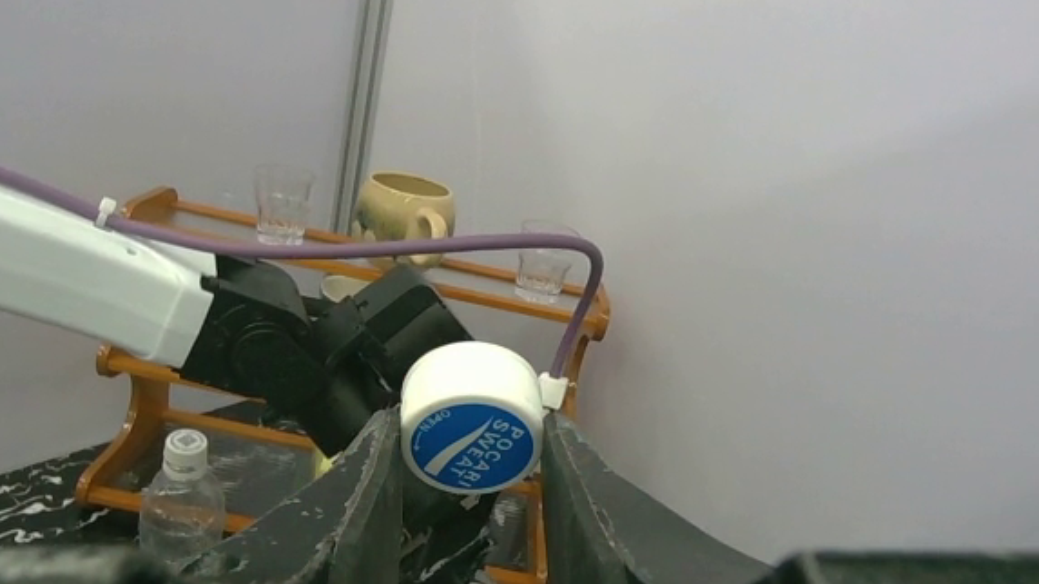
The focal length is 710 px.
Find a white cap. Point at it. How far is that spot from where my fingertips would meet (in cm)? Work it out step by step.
Where the fingertips would meet: at (473, 426), depth: about 14.9 cm
White cap: at (187, 445), depth: about 52.6 cm
Ahead = object depth - fingertip depth = 52.6 - 14.9 = 37.7 cm
Right of the fingertips: about -21.7 cm
Down from the fingertips: about 6.3 cm
Straight-line distance = sqrt(ahead^2 + right^2 + down^2) = sqrt(37.7^2 + (-21.7)^2 + 6.3^2) = 44.0 cm
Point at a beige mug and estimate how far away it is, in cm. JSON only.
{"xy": [399, 207], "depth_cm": 67.3}
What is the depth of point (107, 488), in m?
0.736
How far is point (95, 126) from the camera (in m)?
0.745
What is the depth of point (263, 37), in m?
0.851
